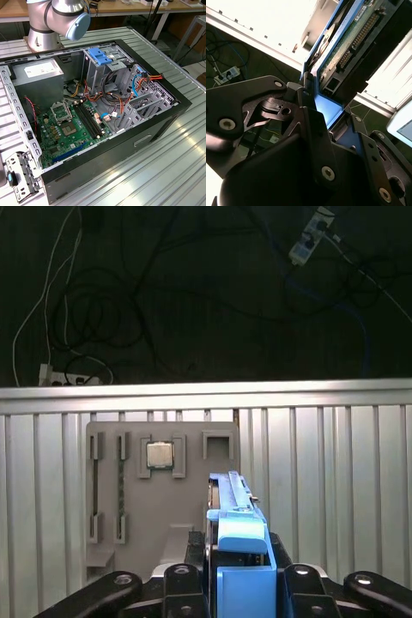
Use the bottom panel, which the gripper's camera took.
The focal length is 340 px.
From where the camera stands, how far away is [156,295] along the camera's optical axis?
1.34 meters

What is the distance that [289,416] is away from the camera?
478 millimetres

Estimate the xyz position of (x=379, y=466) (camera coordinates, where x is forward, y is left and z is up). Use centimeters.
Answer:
(47.7, -25.0, -7.8)

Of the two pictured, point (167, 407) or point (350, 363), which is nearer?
point (167, 407)

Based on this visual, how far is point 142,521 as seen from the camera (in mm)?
465

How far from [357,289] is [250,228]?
0.49m

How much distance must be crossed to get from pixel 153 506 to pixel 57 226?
4.384 feet

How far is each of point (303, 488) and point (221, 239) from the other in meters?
1.17

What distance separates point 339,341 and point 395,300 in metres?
0.28

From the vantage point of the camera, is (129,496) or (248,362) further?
(248,362)

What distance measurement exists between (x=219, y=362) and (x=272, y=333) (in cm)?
23.9

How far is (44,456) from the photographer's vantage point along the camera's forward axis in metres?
0.48

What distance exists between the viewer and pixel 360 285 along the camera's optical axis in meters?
1.33

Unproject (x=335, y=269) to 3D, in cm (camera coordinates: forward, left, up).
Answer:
(133.5, -51.8, 56.5)

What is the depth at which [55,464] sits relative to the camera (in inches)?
18.80

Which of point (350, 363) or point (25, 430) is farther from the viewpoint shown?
point (350, 363)

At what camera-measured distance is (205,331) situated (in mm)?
1335

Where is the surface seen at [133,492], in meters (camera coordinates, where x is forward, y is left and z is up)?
(0.465, 0.099, -0.110)

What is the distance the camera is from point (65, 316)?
1340 mm

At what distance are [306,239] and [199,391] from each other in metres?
1.15

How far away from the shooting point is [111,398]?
18.87 inches
